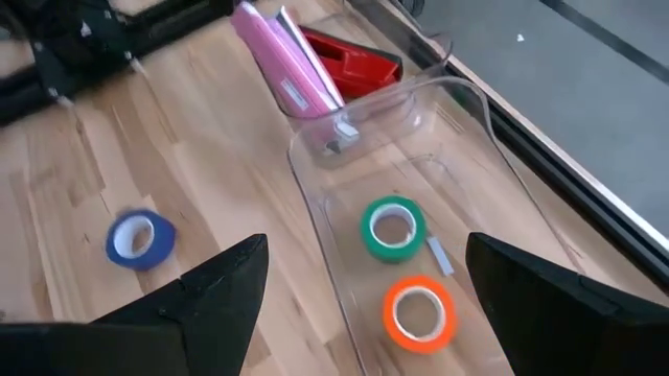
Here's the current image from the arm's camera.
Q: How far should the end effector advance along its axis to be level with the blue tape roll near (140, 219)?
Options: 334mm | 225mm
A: 225mm
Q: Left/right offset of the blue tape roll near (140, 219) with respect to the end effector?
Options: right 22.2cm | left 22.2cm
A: left 22.2cm
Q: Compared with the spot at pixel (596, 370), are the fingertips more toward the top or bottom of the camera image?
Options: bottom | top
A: top
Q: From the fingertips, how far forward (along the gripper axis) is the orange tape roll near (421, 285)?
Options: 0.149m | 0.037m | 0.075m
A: 0.149m
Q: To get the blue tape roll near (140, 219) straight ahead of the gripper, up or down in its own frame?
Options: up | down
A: down
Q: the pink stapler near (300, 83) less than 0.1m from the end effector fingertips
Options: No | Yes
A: No
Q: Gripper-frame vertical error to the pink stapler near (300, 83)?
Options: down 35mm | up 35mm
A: up 35mm
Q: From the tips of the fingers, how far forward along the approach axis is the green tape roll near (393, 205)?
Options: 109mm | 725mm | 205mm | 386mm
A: 205mm
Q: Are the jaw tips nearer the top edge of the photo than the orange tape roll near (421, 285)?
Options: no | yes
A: yes
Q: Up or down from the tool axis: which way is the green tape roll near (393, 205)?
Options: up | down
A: down
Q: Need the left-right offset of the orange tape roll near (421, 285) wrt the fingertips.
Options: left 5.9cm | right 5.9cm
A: right 5.9cm
